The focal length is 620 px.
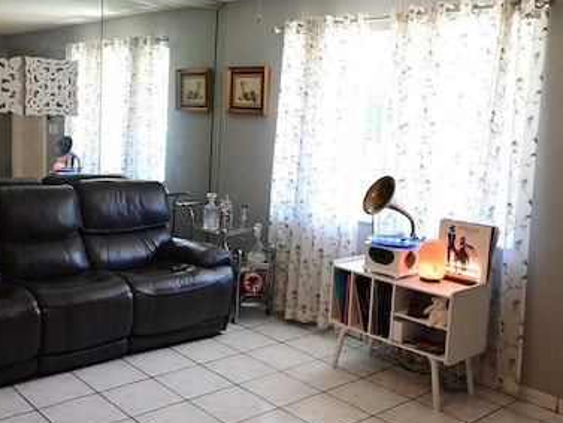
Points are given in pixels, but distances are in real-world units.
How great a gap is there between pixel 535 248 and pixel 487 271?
29 cm

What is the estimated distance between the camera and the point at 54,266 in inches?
149

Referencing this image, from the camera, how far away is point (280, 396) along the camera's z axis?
11.1 feet

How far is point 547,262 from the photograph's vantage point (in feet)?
11.3

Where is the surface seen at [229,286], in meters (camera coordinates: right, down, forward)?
(-0.36, 0.50, 4.19)

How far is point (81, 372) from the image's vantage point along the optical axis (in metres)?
3.46

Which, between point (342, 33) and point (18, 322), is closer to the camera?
point (18, 322)

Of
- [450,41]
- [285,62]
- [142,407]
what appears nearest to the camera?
[142,407]

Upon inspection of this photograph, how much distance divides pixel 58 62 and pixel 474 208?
2890 millimetres

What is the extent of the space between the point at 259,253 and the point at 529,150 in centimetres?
202

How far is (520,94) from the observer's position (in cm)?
342

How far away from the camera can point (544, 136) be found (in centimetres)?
341

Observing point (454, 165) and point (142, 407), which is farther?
point (454, 165)

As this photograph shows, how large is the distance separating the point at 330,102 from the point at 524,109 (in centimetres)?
131

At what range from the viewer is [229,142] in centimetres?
511

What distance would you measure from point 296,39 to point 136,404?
2743 millimetres

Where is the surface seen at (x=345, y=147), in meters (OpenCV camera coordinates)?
(0.43, -0.44, 4.25)

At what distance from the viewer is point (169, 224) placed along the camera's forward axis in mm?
4802

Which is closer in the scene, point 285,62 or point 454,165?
point 454,165

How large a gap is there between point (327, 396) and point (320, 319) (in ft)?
3.47

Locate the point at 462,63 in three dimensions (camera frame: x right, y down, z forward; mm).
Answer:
(1032, -852, 3648)

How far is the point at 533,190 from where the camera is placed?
3452 millimetres

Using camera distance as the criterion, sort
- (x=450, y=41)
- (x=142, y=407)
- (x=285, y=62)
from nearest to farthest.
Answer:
(x=142, y=407)
(x=450, y=41)
(x=285, y=62)
